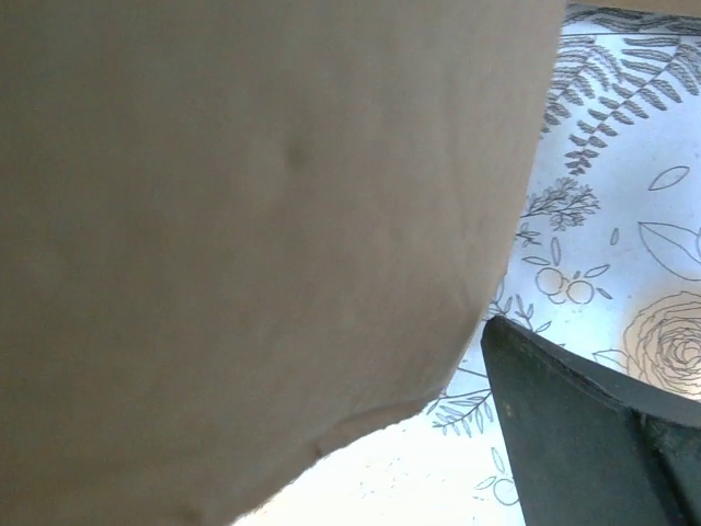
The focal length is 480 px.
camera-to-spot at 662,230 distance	0.154 meters
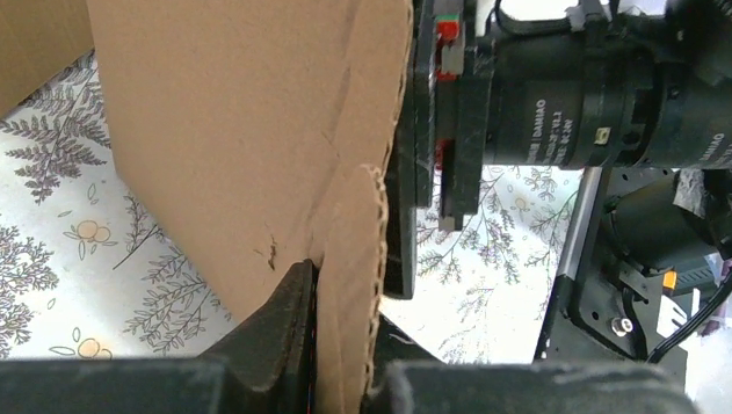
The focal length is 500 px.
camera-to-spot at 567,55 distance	0.180 meters
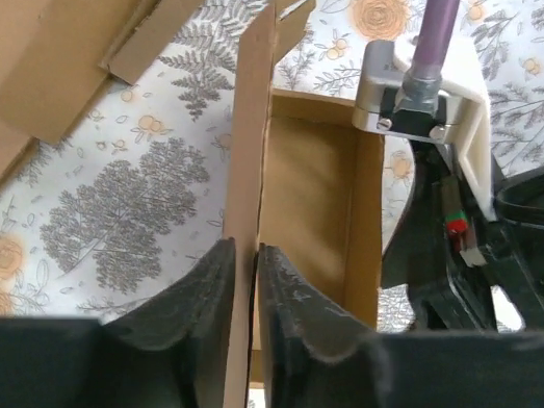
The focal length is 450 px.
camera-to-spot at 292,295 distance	0.097 meters
